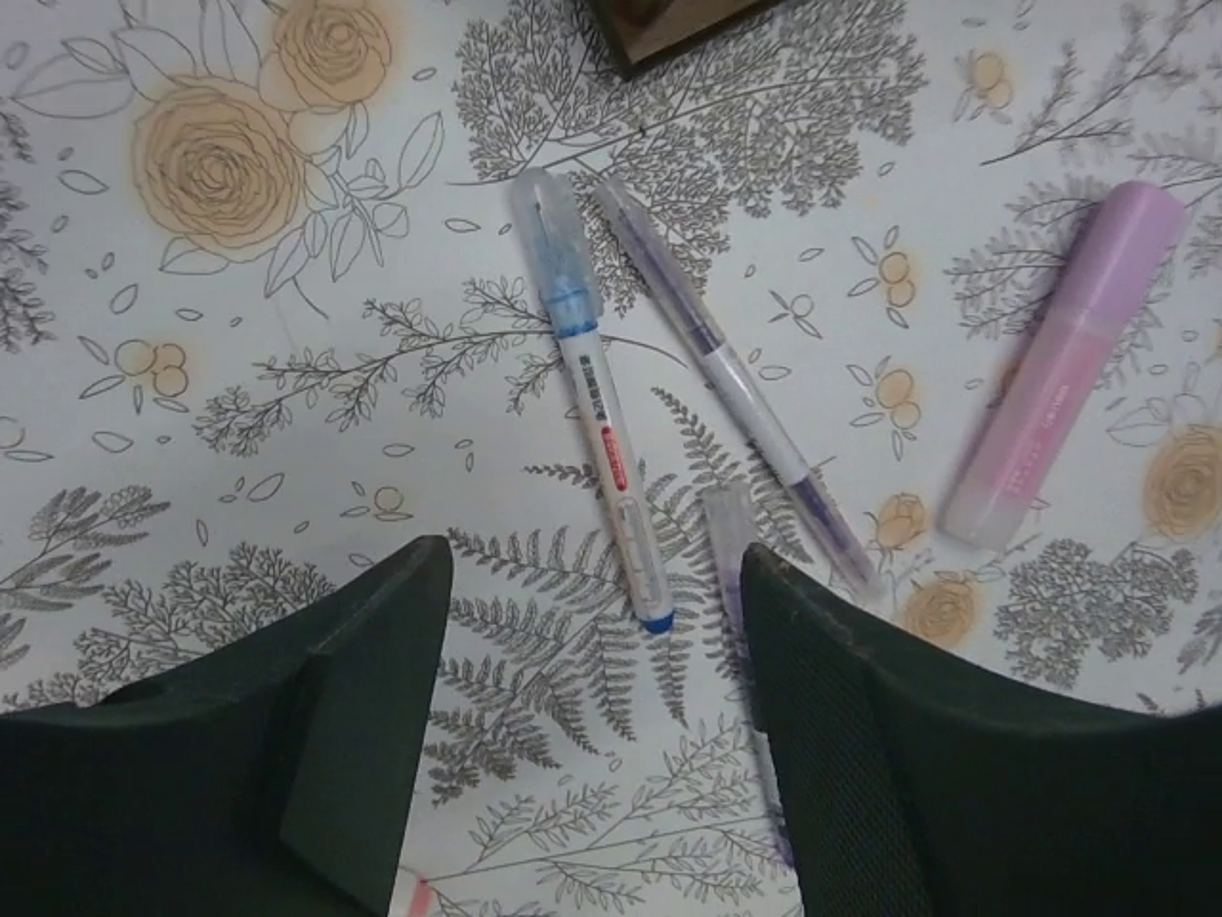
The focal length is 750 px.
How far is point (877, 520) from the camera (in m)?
0.242
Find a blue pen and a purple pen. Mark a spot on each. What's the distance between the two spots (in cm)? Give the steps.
Blue pen: at (541, 199), depth ≈ 19.0 cm
Purple pen: at (1138, 220), depth ≈ 21.7 cm
Difference in the image plane ≈ 17.3 cm
Depth difference = 21.7 - 19.0 = 2.7 cm
Total distance = √(difference in the image plane² + depth difference²) = √(17.3² + 2.7²) = 17.5 cm
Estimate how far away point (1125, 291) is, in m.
0.221
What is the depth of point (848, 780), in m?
0.084
